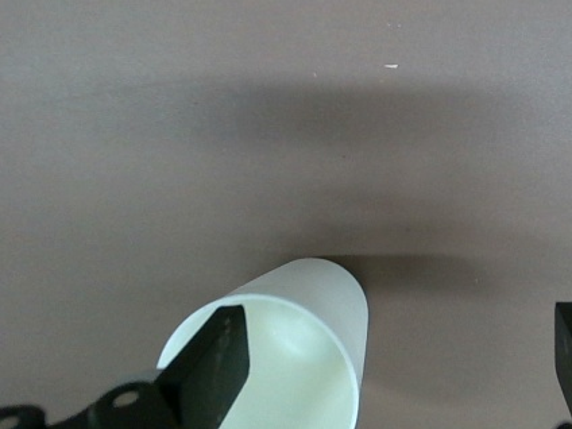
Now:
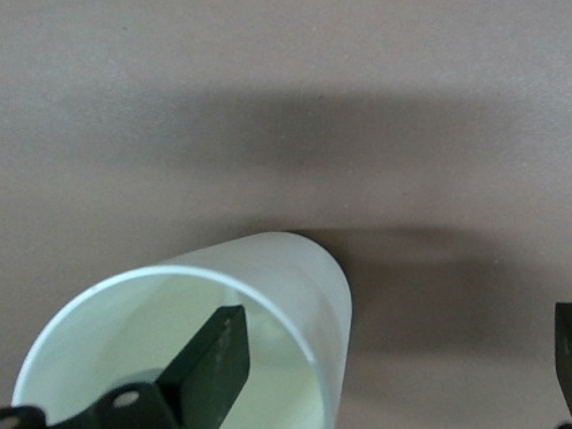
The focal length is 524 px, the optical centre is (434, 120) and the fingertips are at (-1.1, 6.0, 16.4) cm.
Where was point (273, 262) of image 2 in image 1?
[303, 276]
